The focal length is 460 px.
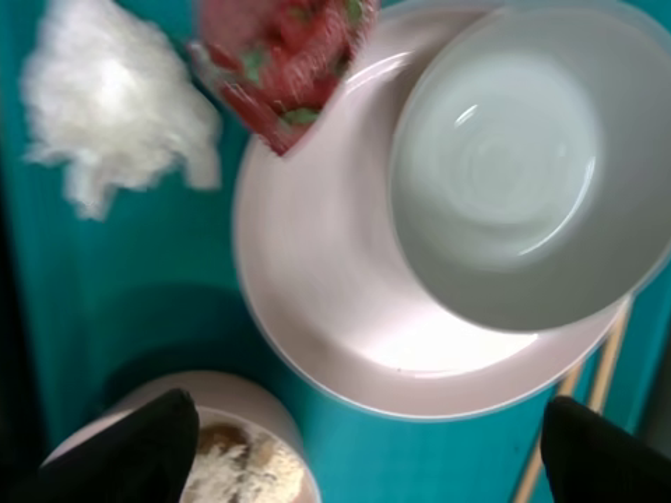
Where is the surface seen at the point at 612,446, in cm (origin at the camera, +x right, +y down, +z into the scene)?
(4.3, 3.1, 6.7)

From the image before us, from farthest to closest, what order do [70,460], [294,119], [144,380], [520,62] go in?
[144,380] > [520,62] > [294,119] > [70,460]

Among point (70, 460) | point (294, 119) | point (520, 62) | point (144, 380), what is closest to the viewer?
point (70, 460)

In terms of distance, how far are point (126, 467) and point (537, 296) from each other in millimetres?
171

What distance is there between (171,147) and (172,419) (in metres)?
0.115

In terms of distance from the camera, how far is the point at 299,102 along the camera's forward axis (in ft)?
0.489

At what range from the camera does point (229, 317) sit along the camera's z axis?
0.213 metres

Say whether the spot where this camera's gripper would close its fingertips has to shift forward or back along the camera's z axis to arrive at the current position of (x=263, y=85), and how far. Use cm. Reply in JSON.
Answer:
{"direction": "forward", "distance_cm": 5.0}

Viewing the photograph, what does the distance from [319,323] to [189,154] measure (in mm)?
92

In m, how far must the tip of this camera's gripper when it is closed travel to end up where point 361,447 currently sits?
0.160

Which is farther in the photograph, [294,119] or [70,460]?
[294,119]

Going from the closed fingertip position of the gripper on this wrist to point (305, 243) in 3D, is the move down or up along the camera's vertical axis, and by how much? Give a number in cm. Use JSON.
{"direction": "up", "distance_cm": 3.7}

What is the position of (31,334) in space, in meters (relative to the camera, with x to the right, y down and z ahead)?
(-0.131, 0.036, 0.206)

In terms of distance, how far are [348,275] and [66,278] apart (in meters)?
0.122

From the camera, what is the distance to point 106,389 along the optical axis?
0.222m

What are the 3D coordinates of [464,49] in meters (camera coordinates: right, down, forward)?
(0.049, -0.077, 0.169)

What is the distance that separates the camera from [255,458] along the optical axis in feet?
0.674

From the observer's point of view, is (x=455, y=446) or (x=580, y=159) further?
(x=455, y=446)

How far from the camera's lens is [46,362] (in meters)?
0.211

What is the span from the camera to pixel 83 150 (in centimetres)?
16.3

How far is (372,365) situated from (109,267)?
126mm

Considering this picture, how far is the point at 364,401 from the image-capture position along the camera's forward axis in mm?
218

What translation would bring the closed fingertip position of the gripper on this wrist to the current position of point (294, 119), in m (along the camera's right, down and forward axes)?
(-0.020, -0.078, 0.056)

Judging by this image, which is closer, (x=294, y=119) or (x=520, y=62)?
(x=294, y=119)

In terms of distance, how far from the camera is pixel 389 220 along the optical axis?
7.67 inches

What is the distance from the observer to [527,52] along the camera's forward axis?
172 millimetres

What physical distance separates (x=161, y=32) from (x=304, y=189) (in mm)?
78
